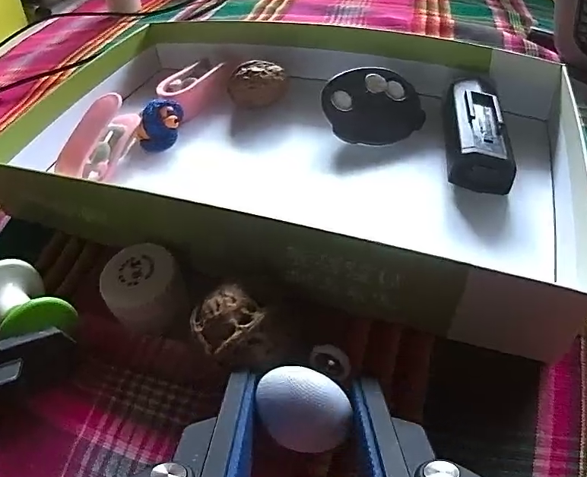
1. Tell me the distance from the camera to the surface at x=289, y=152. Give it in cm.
20.7
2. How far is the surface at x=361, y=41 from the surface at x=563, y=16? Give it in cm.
14.6
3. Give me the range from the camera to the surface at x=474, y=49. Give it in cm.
20.4
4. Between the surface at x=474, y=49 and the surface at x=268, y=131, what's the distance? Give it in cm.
10.9
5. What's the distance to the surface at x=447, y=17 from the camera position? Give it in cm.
32.4
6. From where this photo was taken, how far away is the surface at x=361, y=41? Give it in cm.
22.5
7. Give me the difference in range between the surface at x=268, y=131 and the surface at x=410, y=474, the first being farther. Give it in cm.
14.3
